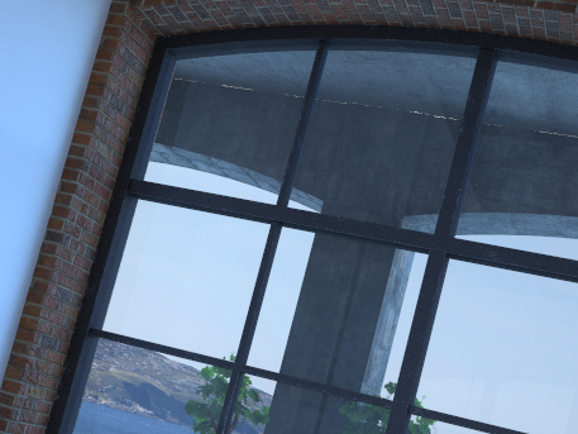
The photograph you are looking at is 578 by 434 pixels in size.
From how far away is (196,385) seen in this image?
18.9ft

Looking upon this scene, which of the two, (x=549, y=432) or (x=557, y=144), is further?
(x=557, y=144)

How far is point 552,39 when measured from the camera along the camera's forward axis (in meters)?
5.63

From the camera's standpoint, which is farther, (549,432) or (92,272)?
(92,272)

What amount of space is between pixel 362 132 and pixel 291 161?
0.39m

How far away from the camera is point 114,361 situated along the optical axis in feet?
19.4

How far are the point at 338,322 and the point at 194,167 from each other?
1189mm

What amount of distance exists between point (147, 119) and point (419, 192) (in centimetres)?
155

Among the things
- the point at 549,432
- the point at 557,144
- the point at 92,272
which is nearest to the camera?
the point at 549,432

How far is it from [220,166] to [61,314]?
3.82ft

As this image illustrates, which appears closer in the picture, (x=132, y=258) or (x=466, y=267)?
(x=466, y=267)

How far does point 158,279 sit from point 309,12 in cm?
160

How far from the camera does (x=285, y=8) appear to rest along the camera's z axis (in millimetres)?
5864

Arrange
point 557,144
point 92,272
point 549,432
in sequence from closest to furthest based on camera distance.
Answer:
point 549,432, point 557,144, point 92,272

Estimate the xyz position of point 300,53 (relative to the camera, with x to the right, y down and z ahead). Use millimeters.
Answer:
(57, -870, 6102)

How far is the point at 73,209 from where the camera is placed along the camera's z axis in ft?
18.8

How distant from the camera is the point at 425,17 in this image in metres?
5.73

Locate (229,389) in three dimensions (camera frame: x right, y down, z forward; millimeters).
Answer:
(-303, 877, 5666)

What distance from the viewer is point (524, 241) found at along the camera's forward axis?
18.1ft

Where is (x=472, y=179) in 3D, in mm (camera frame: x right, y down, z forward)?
(906, -184, 5667)

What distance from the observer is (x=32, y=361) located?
5.58 metres

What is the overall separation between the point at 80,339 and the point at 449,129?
7.27 ft

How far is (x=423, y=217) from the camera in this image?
5680 mm
